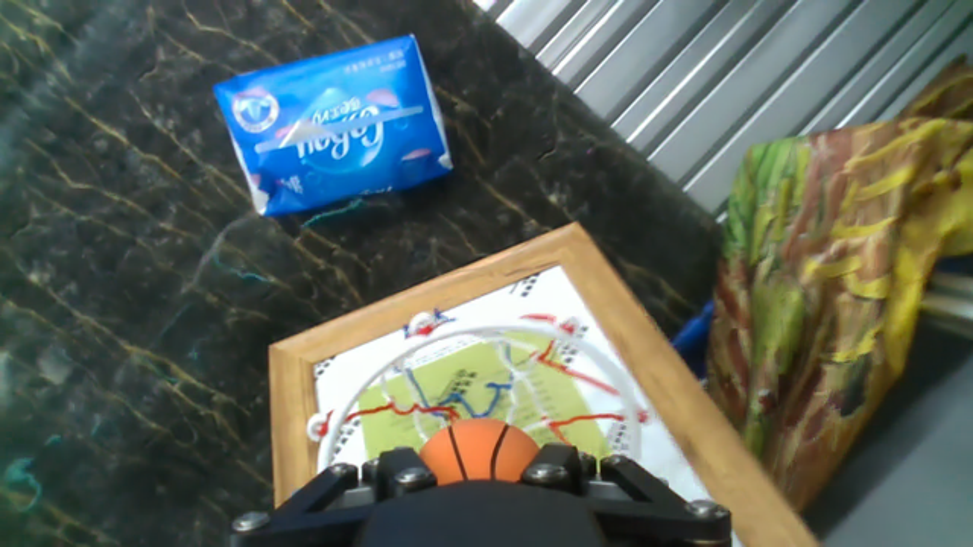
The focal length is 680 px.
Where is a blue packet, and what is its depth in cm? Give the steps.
Pixel: (332, 116)
Opposite edges: (236, 152), (436, 104)
Apparent size = sqrt((436 - 236)^2 + (152 - 104)^2) = 206 px
True size ≈ 13.8 cm
Depth = focal length * true size / apparent size = 680 * 13.8 / 206 = 45.6 cm
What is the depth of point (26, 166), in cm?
49.0
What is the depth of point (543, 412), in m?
0.42
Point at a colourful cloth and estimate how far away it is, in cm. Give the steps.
Pixel: (849, 211)
Opposite edges: (730, 199), (917, 307)
Apparent size = sqrt((917 - 730)^2 + (307 - 199)^2) = 216 px
True size ≈ 15.3 cm
Depth = focal length * true size / apparent size = 680 * 15.3 / 216 = 48.2 cm
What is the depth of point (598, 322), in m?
0.46
